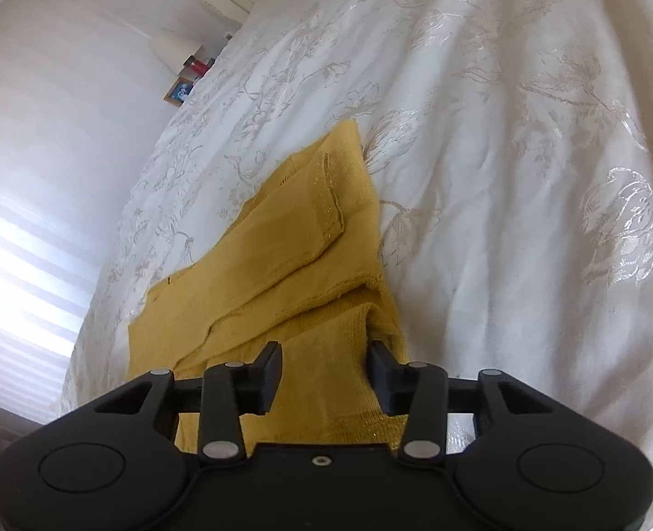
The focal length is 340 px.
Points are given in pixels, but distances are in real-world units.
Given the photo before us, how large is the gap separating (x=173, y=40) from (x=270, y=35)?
103.0 centimetres

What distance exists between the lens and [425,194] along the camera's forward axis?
0.191 meters

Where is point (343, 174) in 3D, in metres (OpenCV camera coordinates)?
(0.012, -0.064, 0.237)

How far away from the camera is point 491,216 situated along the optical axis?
0.152m

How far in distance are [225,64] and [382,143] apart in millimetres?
789

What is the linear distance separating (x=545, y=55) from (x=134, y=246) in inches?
29.12

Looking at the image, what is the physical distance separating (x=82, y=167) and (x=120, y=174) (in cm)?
20.2

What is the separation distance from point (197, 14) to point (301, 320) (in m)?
1.677

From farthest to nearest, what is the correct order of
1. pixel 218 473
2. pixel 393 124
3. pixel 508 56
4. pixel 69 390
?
pixel 69 390 > pixel 393 124 > pixel 508 56 > pixel 218 473

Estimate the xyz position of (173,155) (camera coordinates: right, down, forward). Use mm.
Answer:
(-340, -247, 682)

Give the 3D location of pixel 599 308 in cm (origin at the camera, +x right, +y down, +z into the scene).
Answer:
(10.5, 1.6, 9.9)

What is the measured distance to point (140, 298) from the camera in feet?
1.563

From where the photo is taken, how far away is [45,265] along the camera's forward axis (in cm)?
111.8

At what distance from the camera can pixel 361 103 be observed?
0.916ft

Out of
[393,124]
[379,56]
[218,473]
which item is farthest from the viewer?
[379,56]

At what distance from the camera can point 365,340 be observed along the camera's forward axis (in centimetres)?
14.2

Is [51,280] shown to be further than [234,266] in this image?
Yes

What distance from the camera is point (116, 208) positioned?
4.401 ft

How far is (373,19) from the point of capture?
311mm

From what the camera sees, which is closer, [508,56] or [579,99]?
[579,99]

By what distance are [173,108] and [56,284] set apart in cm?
103.4

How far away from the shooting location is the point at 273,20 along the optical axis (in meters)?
0.643

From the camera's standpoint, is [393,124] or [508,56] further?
[393,124]
